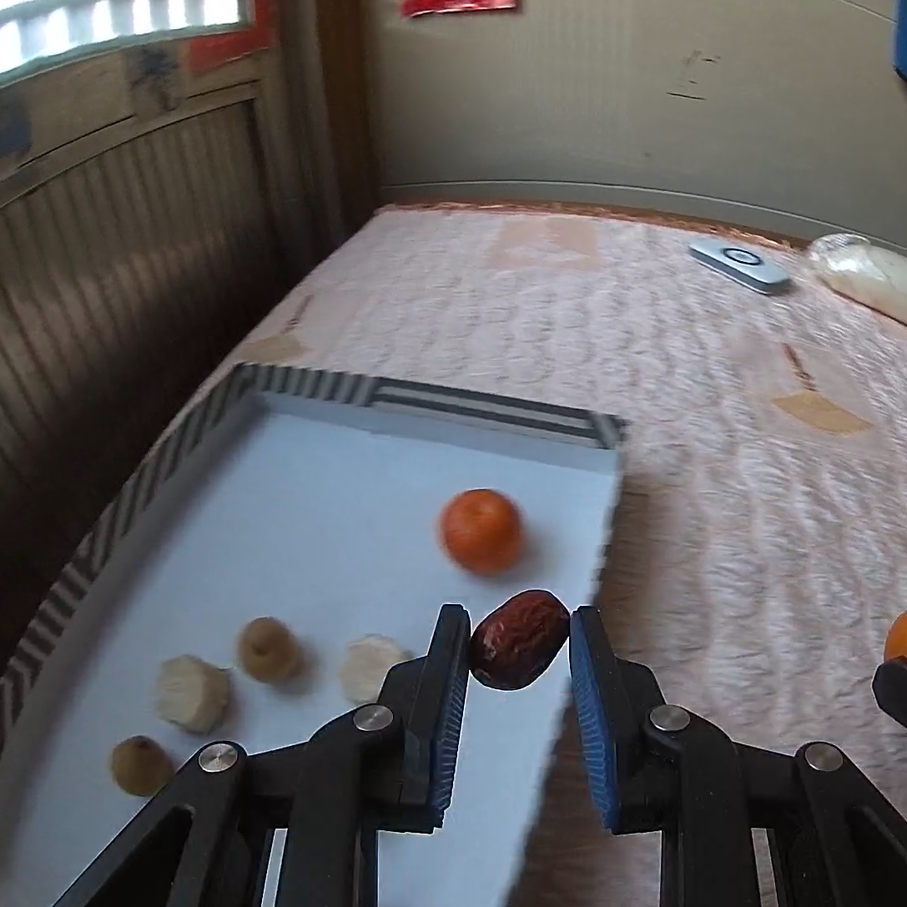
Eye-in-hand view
Question: I'd like to know the width of the wrinkled red date.
Answer: 19 millimeters

